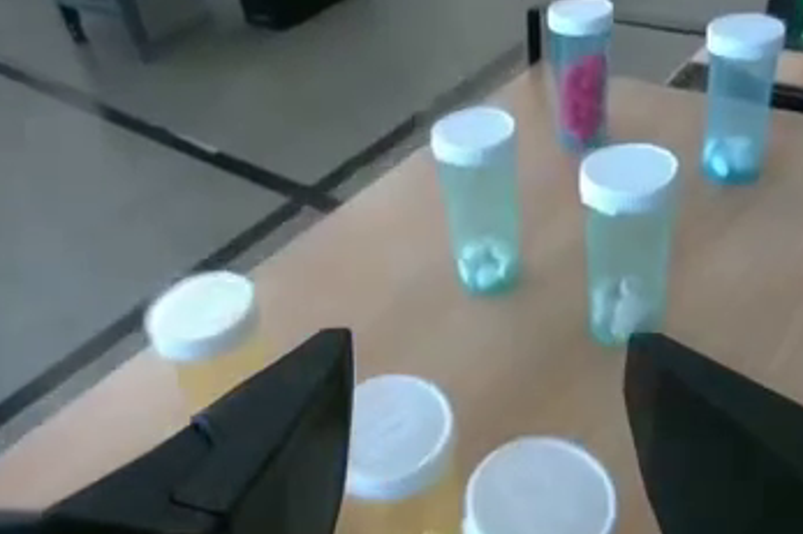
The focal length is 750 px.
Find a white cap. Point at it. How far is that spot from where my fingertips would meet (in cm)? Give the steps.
Where the fingertips would meet: pixel (504, 368), depth ~ 11.0 cm
White cap: pixel (540, 488), depth ~ 13.2 cm
Ahead = object depth - fingertip depth = 13.2 - 11.0 = 2.2 cm
Right of the fingertips ~ 0.8 cm
Down from the fingertips ~ 2.5 cm
Total distance = sqrt(ahead**2 + right**2 + down**2) = sqrt(2.2**2 + 0.8**2 + 2.5**2) = 3.4 cm
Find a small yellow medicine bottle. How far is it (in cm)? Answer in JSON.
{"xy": [401, 440], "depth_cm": 14.5}
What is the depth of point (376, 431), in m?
0.15
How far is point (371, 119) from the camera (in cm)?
256.2
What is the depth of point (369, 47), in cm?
304.2
